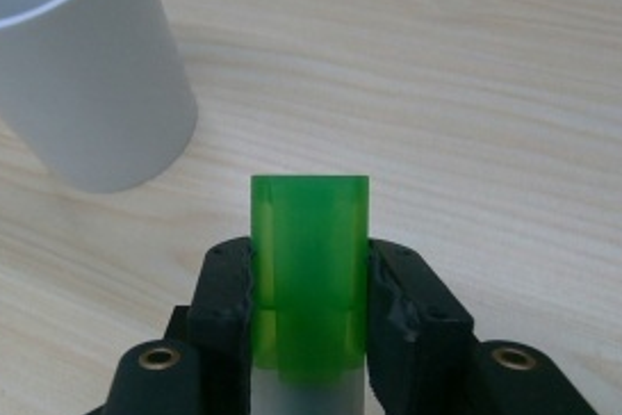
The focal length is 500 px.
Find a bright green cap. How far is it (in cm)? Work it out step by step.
Location: (308, 331)
Edges: (309, 176), (309, 381)
Apparent size = 381 − 176 = 205 px
Real size ≈ 3.8 cm
Depth = focal length × real size ÷ apparent size = 500 × 3.8 ÷ 205 = 9.3 cm
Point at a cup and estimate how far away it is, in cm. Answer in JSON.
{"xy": [55, 42], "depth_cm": 16.1}
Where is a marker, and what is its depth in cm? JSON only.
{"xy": [308, 238], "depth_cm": 9.2}
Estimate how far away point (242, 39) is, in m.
0.271
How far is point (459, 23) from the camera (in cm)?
25.6
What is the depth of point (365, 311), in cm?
9.4
